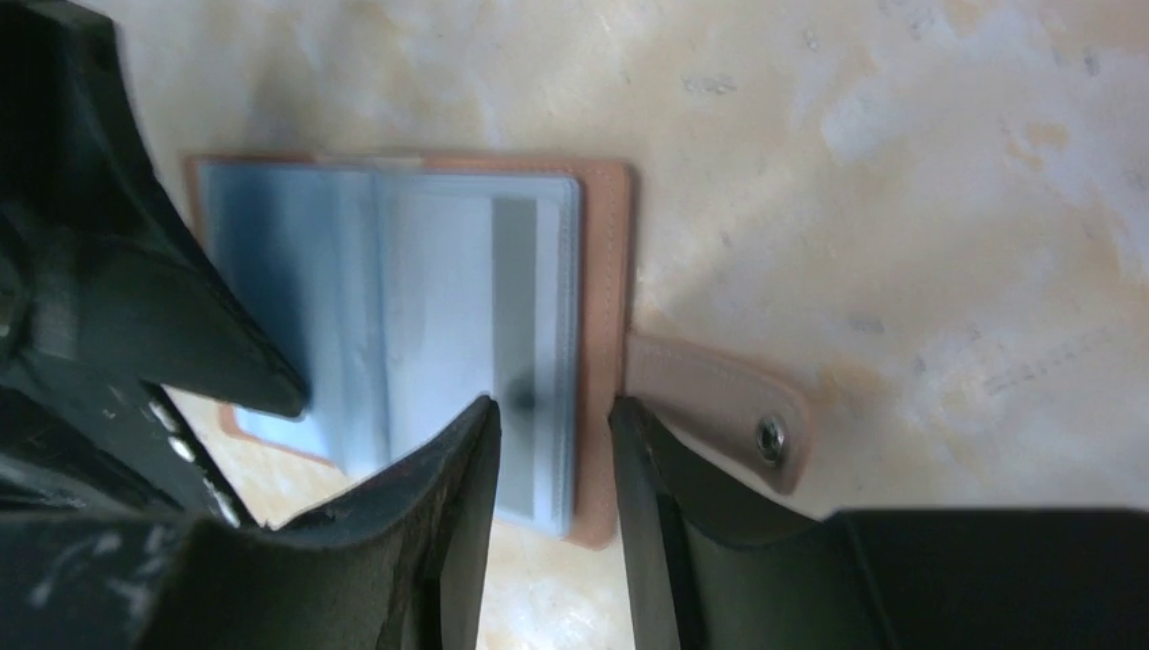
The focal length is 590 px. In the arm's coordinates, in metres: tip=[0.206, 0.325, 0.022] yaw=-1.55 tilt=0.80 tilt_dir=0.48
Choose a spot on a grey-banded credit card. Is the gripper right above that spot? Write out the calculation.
Grey-banded credit card: at (526, 337)
Going straight down, the gripper lands at: (569, 403)
Offset right in the image ≈ -0.013 m
Offset up in the image ≈ 0.016 m
Image right, in the arm's axes = (cos(yaw), sin(yaw)) = (cos(-1.55), sin(-1.55)) = (0.021, -1.000)
Image up, in the arm's axes = (-sin(yaw), cos(yaw)) = (1.000, 0.021)
Move = offset right · image right + offset up · image up = -0.013 · (0.021, -1.000) + 0.016 · (1.000, 0.021) = (0.016, 0.013) m
Goal = tip + move = (0.206, 0.325) + (0.016, 0.013) = (0.222, 0.338) m
Distance to move = √(0.016² + 0.013²) = 0.021 m
Lined up (within 0.02 m)? 0.021 ≥ 0.02, so no
